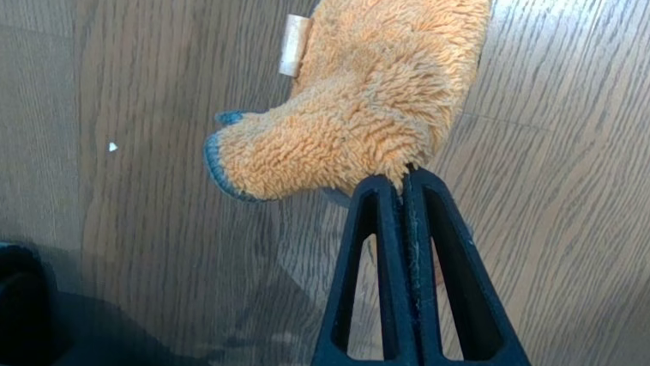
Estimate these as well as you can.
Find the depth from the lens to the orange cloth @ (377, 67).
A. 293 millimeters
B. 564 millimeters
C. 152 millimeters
C
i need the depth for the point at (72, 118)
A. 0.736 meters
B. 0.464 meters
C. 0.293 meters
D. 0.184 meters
B
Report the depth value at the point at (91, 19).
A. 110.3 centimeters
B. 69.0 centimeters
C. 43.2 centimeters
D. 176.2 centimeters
C
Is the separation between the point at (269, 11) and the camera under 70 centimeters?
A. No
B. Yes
B
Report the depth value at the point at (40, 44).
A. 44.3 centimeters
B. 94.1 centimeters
A
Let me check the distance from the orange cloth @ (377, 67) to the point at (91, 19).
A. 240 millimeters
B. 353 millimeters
B
